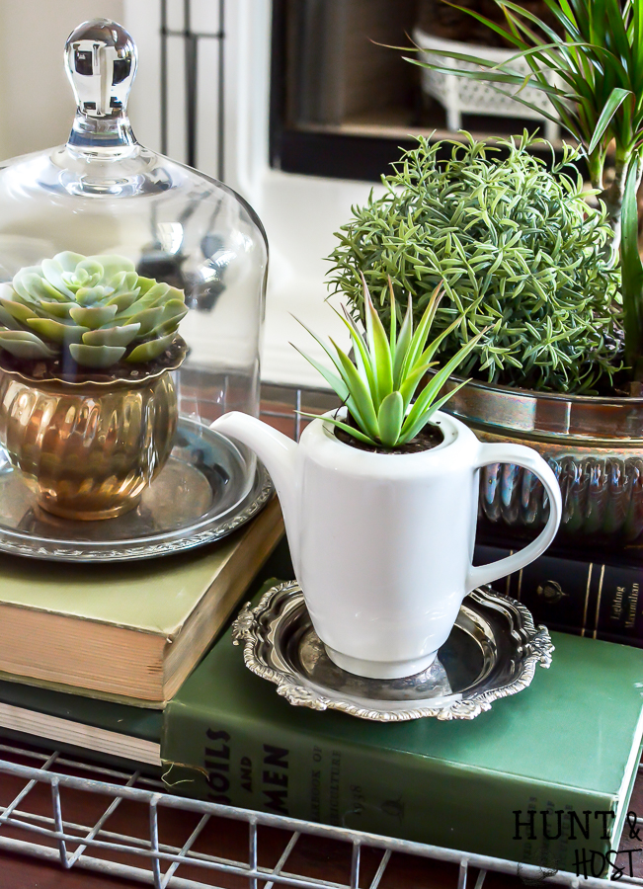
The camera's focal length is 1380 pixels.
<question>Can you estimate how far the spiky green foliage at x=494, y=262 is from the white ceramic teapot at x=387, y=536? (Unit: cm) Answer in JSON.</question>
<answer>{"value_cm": 18.2}</answer>
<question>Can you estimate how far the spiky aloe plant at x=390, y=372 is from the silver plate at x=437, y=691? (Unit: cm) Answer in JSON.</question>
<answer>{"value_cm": 17.5}</answer>
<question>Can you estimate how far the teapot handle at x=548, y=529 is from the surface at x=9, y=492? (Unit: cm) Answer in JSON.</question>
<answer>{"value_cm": 35.4}</answer>
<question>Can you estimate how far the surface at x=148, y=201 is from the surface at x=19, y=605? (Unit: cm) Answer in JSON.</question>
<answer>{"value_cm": 29.2}</answer>
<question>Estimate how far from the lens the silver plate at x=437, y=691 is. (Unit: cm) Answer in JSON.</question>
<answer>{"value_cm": 74.7}</answer>
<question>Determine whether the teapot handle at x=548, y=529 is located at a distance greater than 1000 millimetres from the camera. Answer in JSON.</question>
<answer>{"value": false}</answer>
